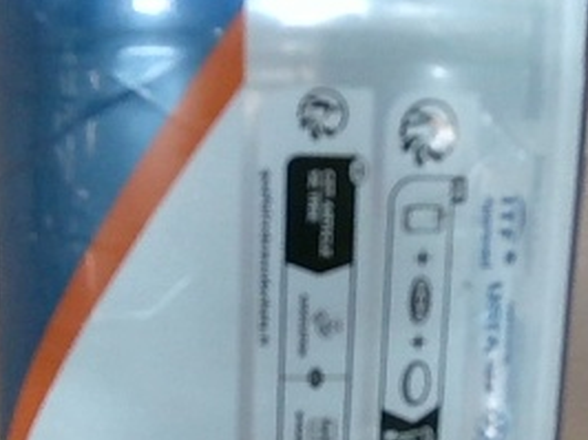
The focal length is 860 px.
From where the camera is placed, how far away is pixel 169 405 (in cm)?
9.2

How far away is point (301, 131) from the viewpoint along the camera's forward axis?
8.9 cm

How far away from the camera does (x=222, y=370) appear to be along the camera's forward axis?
0.090 m

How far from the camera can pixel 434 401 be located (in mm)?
94

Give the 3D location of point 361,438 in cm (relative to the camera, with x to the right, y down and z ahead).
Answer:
(0.7, 2.4, 9.2)

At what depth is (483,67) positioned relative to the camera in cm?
9.3

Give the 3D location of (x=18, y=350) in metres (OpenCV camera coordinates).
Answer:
(-0.032, 0.015, 0.101)

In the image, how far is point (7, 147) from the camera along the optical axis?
0.100m

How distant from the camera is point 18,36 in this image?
0.321 feet

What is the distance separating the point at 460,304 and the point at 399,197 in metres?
0.014

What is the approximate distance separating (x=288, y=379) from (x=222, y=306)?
0.010 meters

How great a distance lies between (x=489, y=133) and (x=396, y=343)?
2.5 centimetres

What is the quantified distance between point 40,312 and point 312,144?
0.036m

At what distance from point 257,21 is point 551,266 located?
0.045 m

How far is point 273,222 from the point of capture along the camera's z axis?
0.089m

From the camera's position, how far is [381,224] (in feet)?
0.297

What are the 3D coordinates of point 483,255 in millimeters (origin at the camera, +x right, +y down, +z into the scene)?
(21, 4, 95)

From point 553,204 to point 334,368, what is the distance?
34 mm
